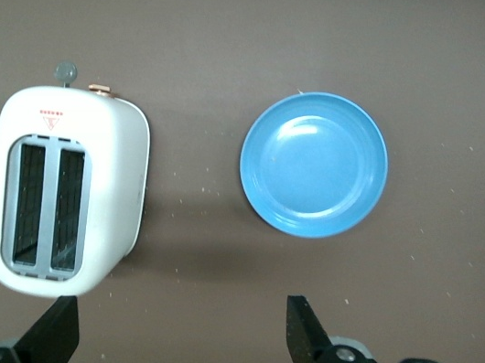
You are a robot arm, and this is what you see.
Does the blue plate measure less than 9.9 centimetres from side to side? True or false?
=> False
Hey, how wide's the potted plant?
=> Potted plant not found
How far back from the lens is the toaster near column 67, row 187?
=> 38.4 centimetres
